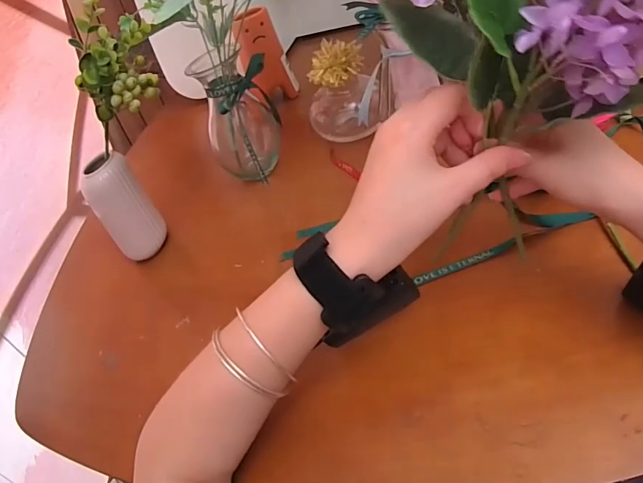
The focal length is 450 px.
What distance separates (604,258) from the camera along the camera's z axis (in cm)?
29.9

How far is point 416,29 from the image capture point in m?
0.229

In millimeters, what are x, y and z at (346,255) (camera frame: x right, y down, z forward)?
(13, 7, 231)

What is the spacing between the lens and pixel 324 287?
0.755ft

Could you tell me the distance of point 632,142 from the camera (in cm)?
36.3

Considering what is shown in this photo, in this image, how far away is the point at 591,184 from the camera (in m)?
0.206

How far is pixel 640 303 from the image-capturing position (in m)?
0.245

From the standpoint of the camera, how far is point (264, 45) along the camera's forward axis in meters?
0.554

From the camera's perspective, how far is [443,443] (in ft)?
0.811

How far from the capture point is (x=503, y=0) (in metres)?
0.176
